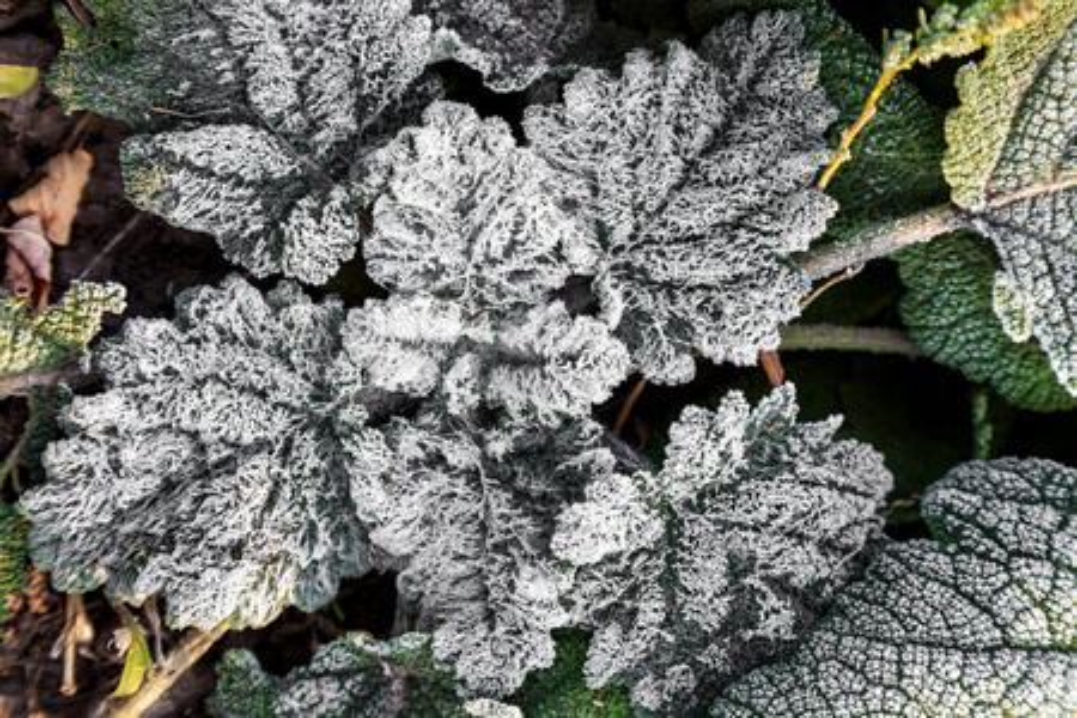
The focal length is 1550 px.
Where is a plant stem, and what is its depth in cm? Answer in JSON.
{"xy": [879, 240], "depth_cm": 43.2}
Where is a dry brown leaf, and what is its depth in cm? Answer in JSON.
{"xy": [56, 195], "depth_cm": 44.4}
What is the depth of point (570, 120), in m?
0.409
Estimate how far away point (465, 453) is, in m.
0.423
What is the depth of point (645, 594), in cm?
42.2
